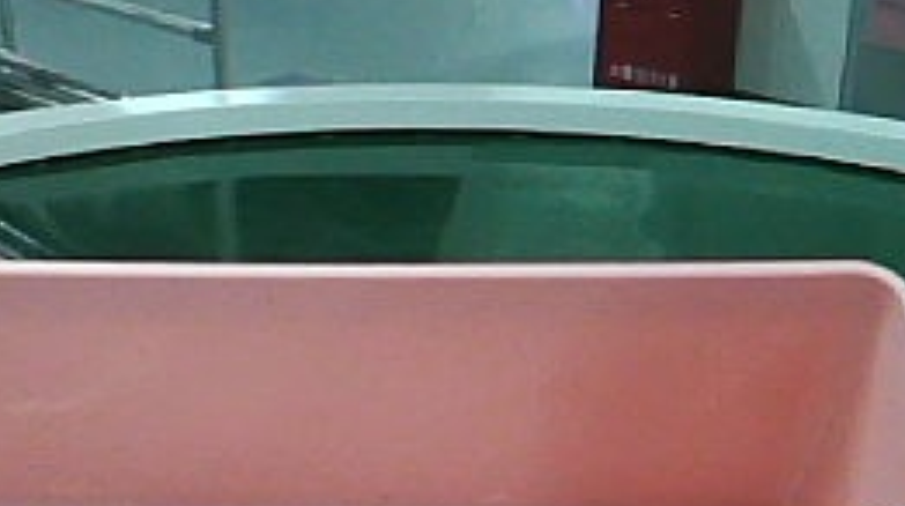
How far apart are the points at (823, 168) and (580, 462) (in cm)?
126.6
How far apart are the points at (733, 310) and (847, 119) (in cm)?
131.0
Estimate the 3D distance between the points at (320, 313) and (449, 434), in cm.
6.2
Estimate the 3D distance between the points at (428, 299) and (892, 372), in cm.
12.2
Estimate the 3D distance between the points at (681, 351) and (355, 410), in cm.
9.2
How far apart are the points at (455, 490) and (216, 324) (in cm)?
9.7
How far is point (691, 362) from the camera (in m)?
0.47
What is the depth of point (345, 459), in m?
0.50
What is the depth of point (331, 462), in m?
0.50
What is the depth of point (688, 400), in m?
0.48
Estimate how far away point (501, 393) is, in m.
0.47
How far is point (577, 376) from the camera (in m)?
0.47
